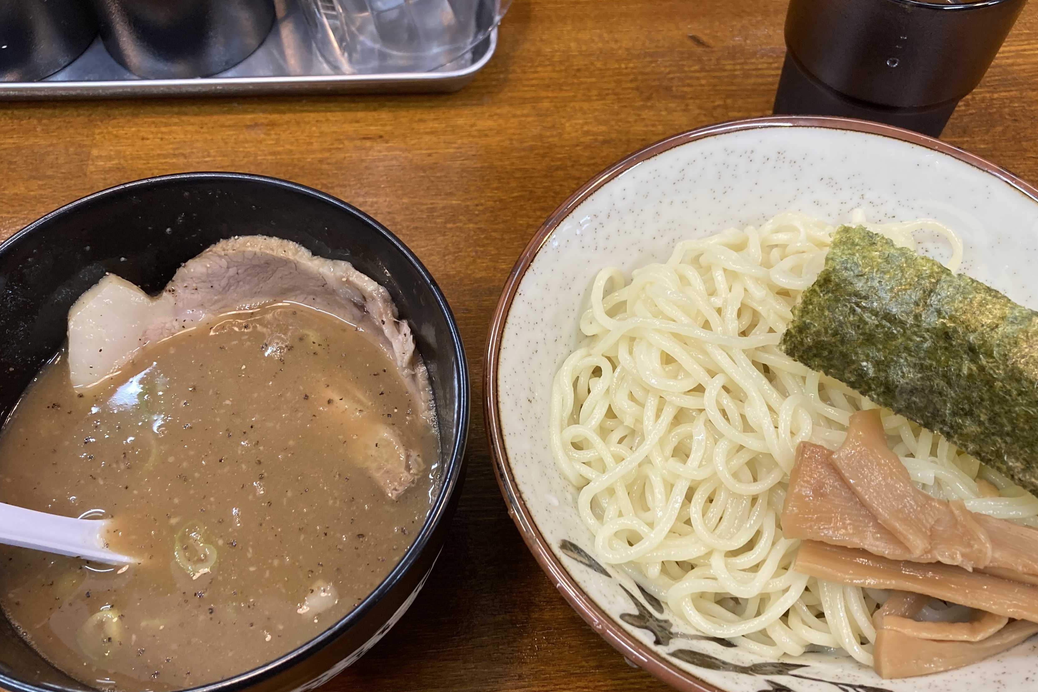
Query: quick q: pixel (402,146) under 0.8 meters from the cam? Write 1 for yes and 0 for no.
Result: 1
Query: Determine the distance from pixel (793,262) to the chashu pork slice at (228,292). Tell me briefly.
Result: Roughly 0.170 meters.
Query: Estimate the camera's range to the chashu pork slice. Tell me briefly.
Result: 0.338 meters from the camera.
